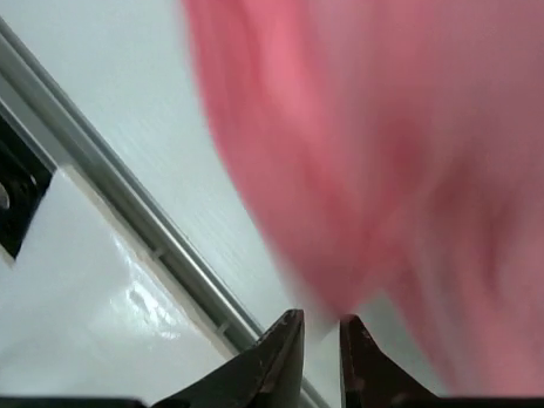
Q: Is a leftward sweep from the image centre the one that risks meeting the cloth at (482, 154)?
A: No
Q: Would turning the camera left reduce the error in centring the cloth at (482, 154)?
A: No
